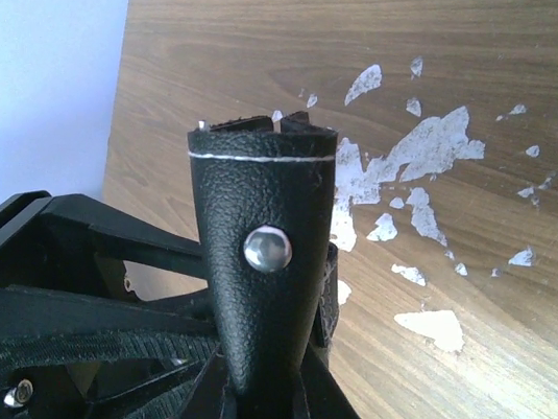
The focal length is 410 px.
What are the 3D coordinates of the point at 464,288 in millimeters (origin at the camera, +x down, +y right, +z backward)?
(35, 81, -180)

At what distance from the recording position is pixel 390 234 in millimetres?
210

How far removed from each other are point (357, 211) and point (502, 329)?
0.295ft

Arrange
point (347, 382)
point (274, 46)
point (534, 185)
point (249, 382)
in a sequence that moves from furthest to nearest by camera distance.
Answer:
1. point (274, 46)
2. point (347, 382)
3. point (534, 185)
4. point (249, 382)

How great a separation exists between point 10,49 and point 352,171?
48.6 cm

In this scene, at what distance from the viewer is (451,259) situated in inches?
7.30

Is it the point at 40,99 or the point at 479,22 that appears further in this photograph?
the point at 40,99

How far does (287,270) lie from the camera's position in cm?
6.0

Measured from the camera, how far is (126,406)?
117mm

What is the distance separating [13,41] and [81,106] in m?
0.107

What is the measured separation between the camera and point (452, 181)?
18.7cm

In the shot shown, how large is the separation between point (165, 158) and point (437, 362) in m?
0.321

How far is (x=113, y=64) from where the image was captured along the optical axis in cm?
56.4

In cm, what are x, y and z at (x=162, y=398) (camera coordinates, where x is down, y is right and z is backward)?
(5.4, -3.3, -11.3)

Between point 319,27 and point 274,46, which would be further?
point 274,46

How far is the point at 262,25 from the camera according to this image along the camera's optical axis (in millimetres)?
298

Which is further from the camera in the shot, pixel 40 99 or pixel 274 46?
pixel 40 99

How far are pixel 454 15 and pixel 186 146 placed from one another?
0.255 metres

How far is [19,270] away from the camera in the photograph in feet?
0.403

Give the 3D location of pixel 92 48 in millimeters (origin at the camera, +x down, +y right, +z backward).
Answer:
(-217, -252, -543)

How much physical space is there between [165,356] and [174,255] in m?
0.041

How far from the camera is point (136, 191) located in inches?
18.66

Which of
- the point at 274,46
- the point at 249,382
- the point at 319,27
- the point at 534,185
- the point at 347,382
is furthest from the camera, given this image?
the point at 274,46
